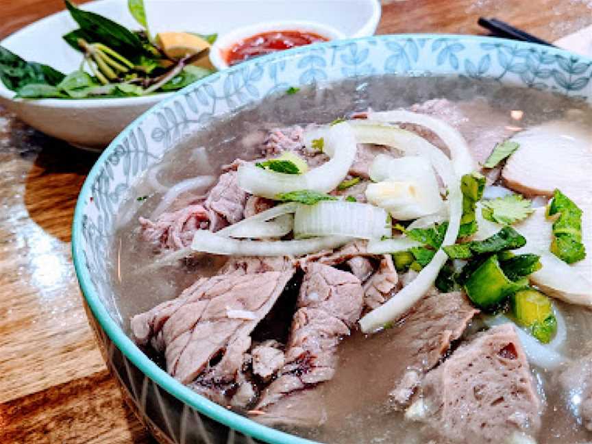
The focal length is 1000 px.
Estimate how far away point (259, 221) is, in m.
0.368
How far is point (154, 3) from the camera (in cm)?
62.5
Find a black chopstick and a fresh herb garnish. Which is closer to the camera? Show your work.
Black chopstick: pixel (509, 31), depth ≈ 53.8 cm
Fresh herb garnish: pixel (487, 244), depth ≈ 34.9 cm
Comparison: 34.9 < 53.8
Closer: fresh herb garnish
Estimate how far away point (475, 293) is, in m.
0.343
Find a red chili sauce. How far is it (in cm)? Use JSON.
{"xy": [269, 44], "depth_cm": 57.1}
